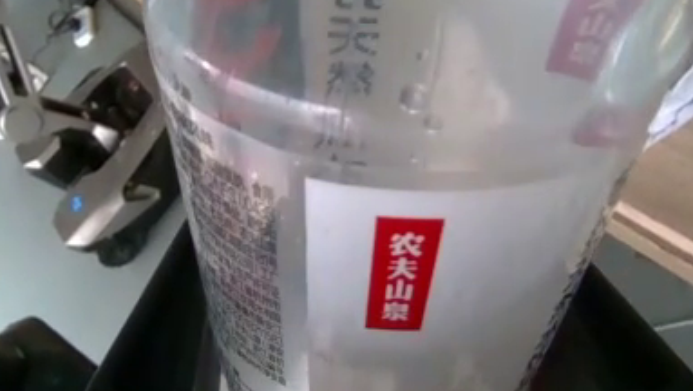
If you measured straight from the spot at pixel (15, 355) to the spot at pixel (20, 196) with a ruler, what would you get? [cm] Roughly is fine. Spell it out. One hundred seventy-six centimetres
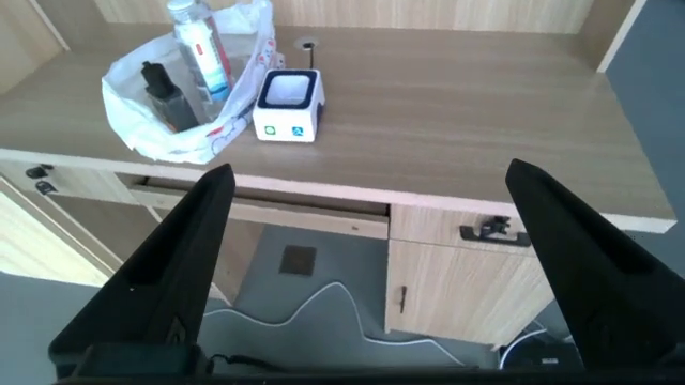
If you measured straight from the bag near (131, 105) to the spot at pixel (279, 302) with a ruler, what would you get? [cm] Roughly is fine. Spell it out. Seventy-seven centimetres
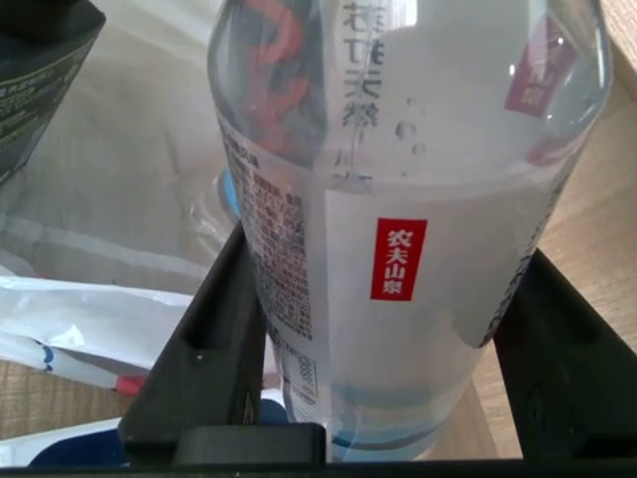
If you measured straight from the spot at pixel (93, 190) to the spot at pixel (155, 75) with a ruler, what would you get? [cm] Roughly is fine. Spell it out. Eleven centimetres
